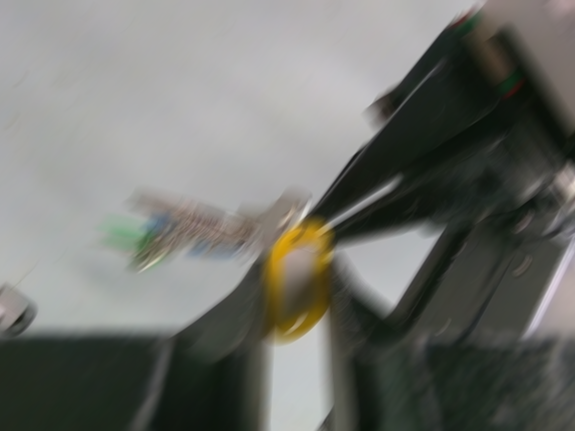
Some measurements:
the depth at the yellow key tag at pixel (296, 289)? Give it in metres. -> 0.120 metres
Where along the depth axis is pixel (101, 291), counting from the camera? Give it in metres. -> 0.373 metres
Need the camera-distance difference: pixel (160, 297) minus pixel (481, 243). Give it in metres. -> -0.068 metres
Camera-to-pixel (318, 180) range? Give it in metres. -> 0.436 metres
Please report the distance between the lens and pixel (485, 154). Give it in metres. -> 0.123 metres
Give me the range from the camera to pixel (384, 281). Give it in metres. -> 0.425 metres
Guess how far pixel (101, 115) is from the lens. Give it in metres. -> 0.410 metres
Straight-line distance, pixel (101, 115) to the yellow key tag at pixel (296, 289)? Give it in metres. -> 0.372 metres
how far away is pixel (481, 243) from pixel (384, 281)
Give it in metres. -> 0.131 metres
